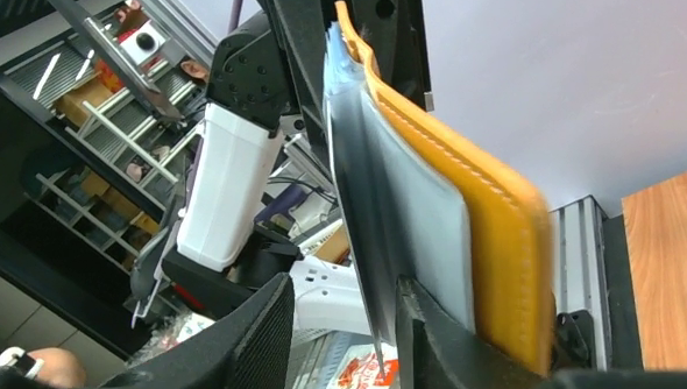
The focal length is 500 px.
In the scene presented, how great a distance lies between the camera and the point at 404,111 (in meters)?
0.115

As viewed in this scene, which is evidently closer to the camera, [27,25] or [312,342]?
[312,342]

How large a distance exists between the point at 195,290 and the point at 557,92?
0.490 metres

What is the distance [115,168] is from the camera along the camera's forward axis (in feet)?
14.209

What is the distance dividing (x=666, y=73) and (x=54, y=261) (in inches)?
177.20

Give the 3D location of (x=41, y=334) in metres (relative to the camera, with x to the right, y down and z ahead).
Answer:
(-2.284, 1.067, 3.823)

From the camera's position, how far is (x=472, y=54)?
25.00 inches

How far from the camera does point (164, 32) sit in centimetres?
72.6

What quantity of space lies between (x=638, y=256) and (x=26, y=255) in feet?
14.443

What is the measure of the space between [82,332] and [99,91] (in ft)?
6.520

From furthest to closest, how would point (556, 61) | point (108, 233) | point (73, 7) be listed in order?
point (108, 233) → point (73, 7) → point (556, 61)

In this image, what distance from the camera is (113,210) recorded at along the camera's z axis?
4.446m

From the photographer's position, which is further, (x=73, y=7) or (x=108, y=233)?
(x=108, y=233)

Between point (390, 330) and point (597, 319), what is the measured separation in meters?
0.477

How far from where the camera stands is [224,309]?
1.611 feet

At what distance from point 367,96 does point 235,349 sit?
6.9cm

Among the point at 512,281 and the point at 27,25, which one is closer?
the point at 512,281

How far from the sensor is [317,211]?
57.28 inches

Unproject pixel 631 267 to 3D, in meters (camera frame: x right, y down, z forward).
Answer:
(0.332, 0.084, 0.555)

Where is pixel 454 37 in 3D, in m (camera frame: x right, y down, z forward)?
(0.140, -0.195, 0.630)

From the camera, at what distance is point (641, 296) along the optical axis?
519 mm

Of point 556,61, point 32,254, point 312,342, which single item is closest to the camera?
point 556,61

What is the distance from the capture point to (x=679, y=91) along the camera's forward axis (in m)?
0.577
